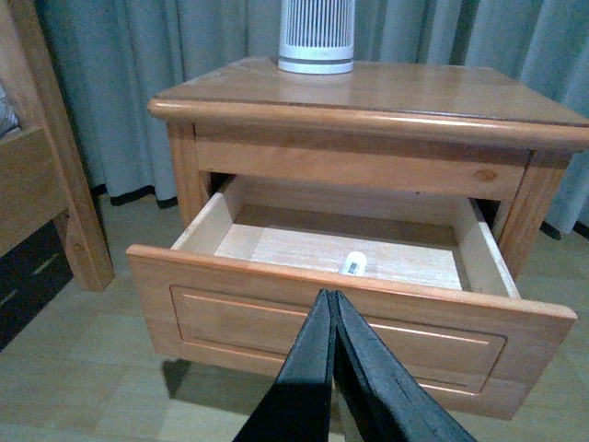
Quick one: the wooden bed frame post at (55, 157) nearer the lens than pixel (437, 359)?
No

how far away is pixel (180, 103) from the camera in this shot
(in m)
0.421 m or so.

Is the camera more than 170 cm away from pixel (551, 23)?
No

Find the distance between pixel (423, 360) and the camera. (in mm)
Around 329 mm.

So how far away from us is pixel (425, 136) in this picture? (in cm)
Its depth is about 38.9 cm.

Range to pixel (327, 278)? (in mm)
It's 305 mm away.

